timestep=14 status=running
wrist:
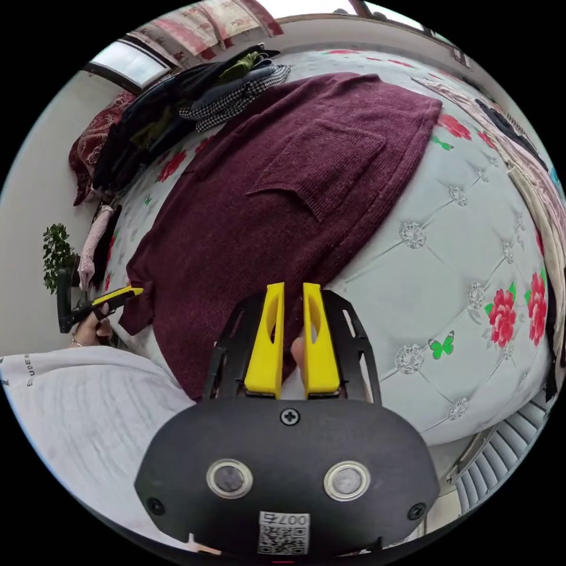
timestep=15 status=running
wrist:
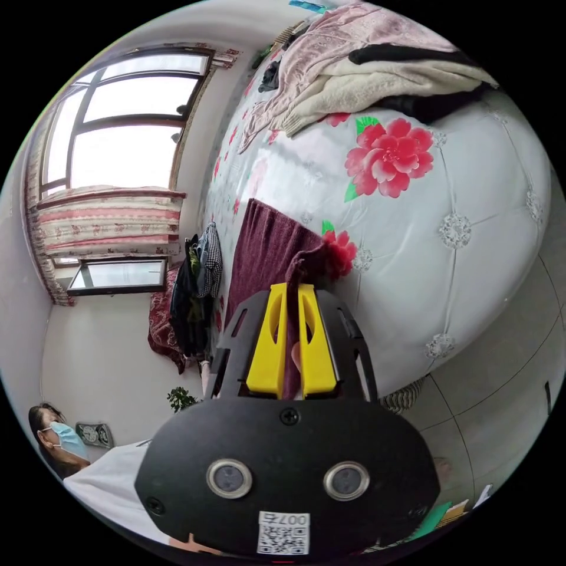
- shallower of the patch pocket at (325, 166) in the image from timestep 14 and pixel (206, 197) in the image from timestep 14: patch pocket at (325, 166) in the image from timestep 14
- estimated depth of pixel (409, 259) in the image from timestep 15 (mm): 131
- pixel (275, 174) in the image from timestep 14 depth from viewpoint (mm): 173
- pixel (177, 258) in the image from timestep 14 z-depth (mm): 225
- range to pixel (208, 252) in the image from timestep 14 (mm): 200
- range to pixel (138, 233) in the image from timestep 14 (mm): 326
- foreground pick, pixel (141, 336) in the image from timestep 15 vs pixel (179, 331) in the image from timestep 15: pixel (179, 331) in the image from timestep 15
